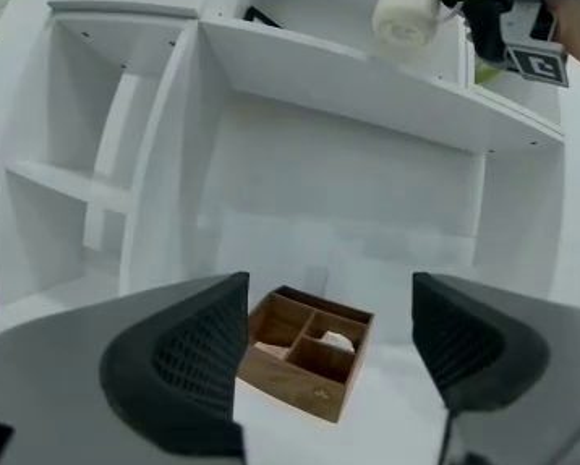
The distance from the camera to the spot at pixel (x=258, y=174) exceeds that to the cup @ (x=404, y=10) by 37 centimetres.
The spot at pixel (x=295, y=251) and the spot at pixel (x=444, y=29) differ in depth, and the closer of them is the spot at pixel (x=444, y=29).
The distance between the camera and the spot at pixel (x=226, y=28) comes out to 24 centimetres.
